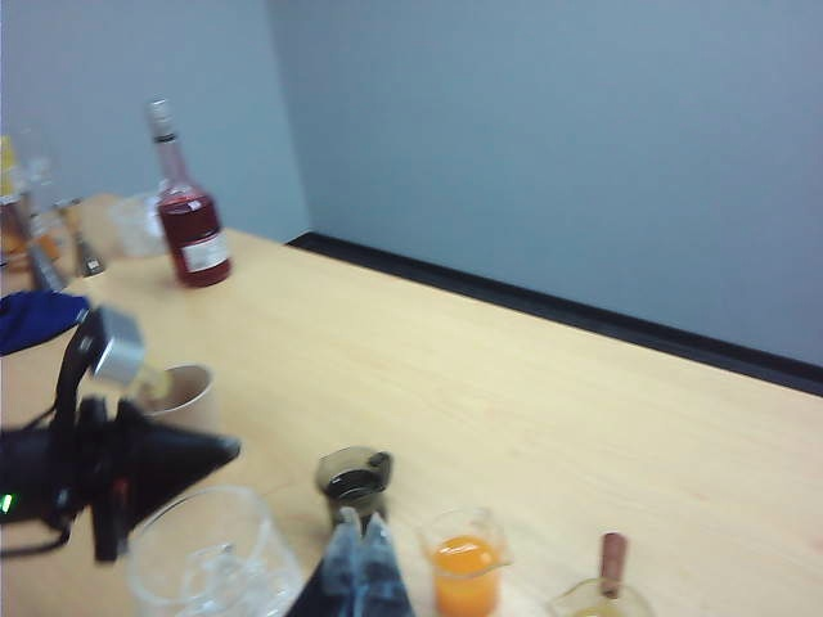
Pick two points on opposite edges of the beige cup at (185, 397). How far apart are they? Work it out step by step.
Real span ≈ 7.5 cm
Edge pixels: (136, 397), (215, 397)
Span in the image = 215 − 136 = 79 px
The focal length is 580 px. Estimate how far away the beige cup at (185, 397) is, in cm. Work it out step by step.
Distance = focal length × real span / span in the image = 580 × 7.5 / 79 = 55.1 cm
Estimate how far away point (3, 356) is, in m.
0.824
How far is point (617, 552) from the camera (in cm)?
42.4
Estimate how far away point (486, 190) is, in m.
2.127
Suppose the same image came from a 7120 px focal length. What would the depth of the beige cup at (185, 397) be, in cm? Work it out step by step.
Distance = focal length × real span / span in the image = 7120 × 7.5 / 79 = 675.9 cm
